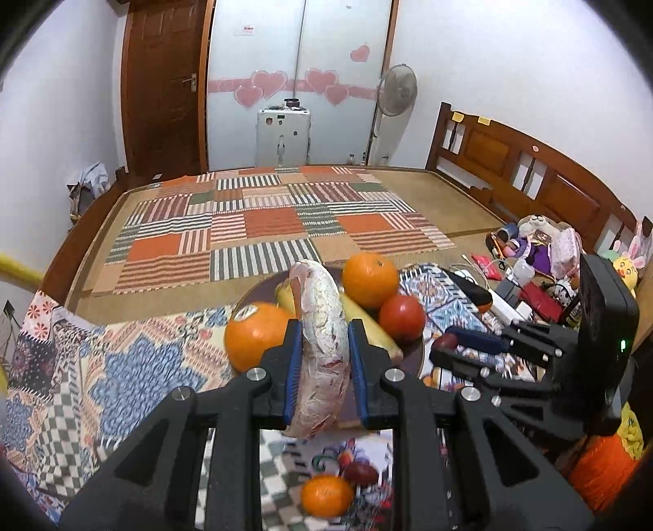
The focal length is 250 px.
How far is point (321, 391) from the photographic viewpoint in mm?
97

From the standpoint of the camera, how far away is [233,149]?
1783mm

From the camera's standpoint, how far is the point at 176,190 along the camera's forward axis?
92.5 centimetres

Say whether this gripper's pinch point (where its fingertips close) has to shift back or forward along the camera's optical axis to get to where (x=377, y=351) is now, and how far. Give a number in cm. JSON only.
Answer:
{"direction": "back", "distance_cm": 3.5}

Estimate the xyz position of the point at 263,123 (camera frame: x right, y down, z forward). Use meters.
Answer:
(-0.427, -0.925, 1.438)

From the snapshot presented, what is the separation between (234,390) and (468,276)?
740 mm

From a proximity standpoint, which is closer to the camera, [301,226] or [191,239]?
[191,239]

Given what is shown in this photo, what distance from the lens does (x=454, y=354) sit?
0.161 m

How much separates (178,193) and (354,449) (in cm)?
108.4

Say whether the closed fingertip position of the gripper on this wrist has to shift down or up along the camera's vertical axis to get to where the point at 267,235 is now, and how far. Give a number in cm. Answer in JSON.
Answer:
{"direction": "up", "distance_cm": 11.5}

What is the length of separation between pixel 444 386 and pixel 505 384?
0.108 m

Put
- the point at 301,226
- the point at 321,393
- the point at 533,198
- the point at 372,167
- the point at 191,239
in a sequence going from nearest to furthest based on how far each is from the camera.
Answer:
1. the point at 321,393
2. the point at 191,239
3. the point at 301,226
4. the point at 533,198
5. the point at 372,167

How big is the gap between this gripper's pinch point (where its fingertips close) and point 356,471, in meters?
0.125

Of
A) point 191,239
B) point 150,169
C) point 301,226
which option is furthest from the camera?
point 150,169

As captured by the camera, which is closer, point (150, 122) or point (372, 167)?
point (372, 167)

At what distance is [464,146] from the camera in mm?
1269

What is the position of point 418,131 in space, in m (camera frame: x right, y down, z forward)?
(0.697, -1.001, 1.635)

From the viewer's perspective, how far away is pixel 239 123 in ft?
5.464

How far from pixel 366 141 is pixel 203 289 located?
2091 millimetres

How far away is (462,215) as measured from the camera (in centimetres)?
104.9

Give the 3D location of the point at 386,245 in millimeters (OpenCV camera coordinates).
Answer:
(182, -54, 756)

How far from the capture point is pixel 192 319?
256 mm

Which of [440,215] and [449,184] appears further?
[449,184]

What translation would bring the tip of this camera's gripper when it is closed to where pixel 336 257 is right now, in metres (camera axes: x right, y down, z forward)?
(0.023, -0.049, 0.547)

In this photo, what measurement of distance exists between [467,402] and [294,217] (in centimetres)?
79.8

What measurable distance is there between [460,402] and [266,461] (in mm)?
172

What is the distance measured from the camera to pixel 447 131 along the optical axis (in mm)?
1376
